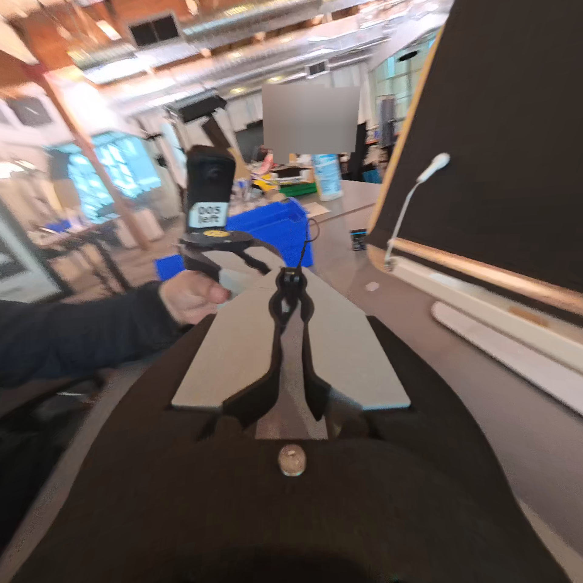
- Depth reading at the surface at (238, 156)?
- approx. 1.76 metres
- How far are the surface at (238, 156) and the surface at (486, 247) from each other?
- approx. 1.92 metres
- The surface at (486, 247) — depth?
- approx. 0.16 metres
- Along the viewing direction, how far away is the surface at (380, 114)?
- approx. 1.69 metres
- Let me know the depth of the surface at (91, 291).
- approx. 3.15 metres
- Is it the surface at (280, 247) or the surface at (263, 287) that's closer to the camera?
- the surface at (263, 287)
